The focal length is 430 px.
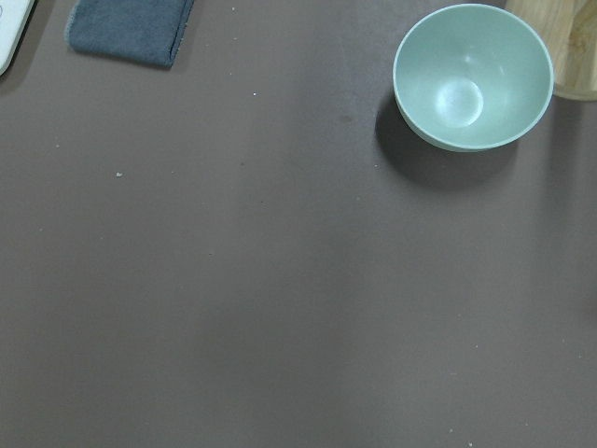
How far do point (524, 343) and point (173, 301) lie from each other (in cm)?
32.2

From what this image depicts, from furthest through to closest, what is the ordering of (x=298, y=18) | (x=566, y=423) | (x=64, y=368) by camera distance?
(x=298, y=18) > (x=64, y=368) > (x=566, y=423)

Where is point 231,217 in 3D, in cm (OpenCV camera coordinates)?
(-6.6, -0.5, 42.1)

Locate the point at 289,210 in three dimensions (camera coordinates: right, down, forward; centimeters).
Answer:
(-1.0, -1.2, 41.8)

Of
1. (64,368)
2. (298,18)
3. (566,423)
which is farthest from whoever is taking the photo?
(298,18)

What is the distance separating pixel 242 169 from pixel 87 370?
9.49 inches

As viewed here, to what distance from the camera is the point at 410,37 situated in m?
0.379

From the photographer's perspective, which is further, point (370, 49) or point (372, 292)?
point (370, 49)

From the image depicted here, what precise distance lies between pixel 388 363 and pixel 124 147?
13.16 inches

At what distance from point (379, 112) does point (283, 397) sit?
0.285 meters

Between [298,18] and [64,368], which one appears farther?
[298,18]

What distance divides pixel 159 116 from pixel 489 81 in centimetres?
32.6

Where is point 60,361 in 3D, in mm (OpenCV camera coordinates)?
(-229, 133, 411)

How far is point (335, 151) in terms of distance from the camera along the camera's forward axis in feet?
1.389

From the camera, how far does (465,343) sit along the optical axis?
1.259 ft

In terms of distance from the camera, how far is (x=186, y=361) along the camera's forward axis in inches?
15.79

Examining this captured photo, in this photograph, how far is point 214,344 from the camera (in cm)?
40.2

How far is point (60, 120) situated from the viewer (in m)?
0.454

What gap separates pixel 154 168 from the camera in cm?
43.7

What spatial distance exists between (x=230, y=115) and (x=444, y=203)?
0.748 feet

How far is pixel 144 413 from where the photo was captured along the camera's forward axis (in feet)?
1.300

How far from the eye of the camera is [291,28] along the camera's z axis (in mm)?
450
